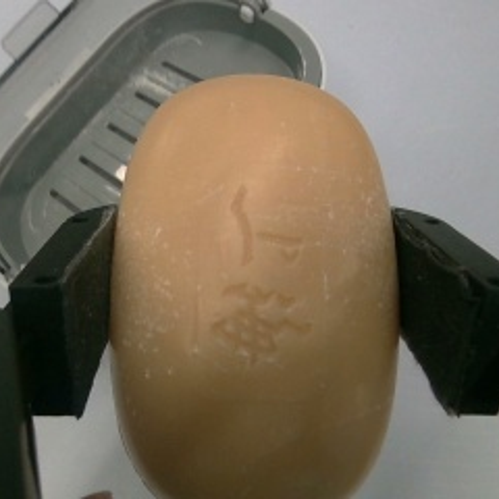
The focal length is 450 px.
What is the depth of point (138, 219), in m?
0.089
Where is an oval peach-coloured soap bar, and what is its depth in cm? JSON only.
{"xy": [254, 335], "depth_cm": 7.7}
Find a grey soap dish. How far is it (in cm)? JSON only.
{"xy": [119, 53], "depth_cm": 16.6}
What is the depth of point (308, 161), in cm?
8.9
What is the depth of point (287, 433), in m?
0.078
